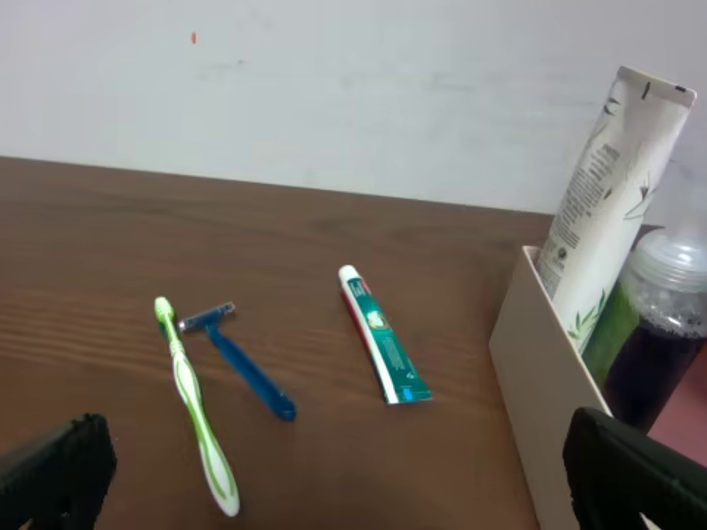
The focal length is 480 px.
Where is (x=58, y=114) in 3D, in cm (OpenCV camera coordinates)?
(-37.2, -19.0, 57.8)

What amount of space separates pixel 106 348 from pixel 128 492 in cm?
12.2

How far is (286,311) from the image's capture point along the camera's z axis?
396 millimetres

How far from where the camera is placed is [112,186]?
1.847ft

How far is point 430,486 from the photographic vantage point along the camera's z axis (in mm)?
274

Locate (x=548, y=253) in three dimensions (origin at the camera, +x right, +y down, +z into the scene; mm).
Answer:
(123, -7, 310)

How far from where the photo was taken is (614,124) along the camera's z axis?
0.903 feet

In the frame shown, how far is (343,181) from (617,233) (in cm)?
38.8

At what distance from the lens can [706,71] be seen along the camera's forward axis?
20.92 inches

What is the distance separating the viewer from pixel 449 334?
39.3 cm

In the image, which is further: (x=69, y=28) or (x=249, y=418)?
(x=69, y=28)

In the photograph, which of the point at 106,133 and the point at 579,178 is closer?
the point at 579,178

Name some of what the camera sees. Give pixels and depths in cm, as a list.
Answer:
- toothbrush (195, 412): 28.2 cm
- container wall (553, 399): 26.4 cm

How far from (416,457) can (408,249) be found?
25.7cm

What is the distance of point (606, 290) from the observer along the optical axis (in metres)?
0.29

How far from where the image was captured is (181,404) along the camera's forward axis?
30.0 cm

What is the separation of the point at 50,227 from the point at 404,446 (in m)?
0.41

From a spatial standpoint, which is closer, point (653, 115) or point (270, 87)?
point (653, 115)
